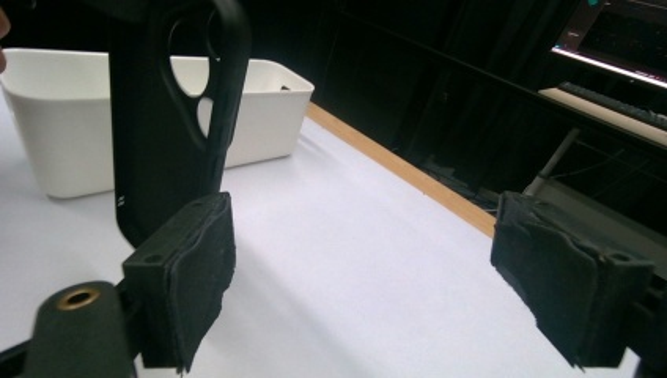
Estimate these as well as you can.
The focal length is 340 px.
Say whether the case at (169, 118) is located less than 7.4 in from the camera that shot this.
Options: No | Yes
Yes

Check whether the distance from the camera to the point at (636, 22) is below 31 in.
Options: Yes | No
No

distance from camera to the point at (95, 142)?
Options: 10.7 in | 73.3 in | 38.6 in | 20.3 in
10.7 in

